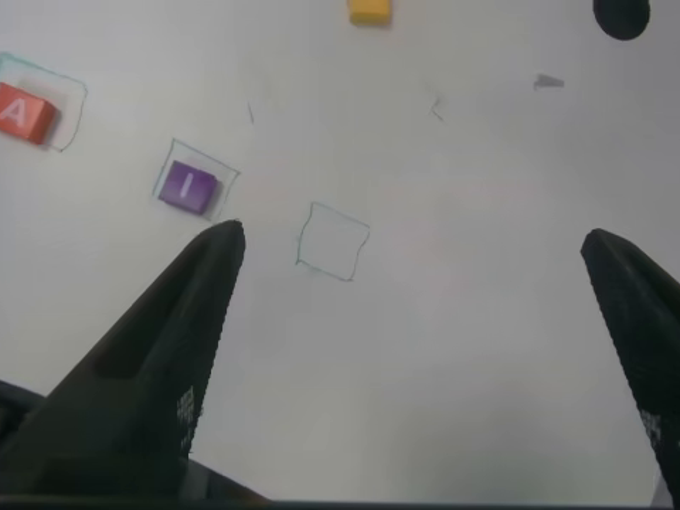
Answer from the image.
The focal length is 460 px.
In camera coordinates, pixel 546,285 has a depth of 0.383 metres.
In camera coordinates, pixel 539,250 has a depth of 0.383 metres.
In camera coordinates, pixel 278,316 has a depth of 0.357 metres.
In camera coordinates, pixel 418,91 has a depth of 0.371 metres.
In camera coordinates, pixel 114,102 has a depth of 0.343 metres.
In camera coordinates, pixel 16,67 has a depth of 0.335 metres.
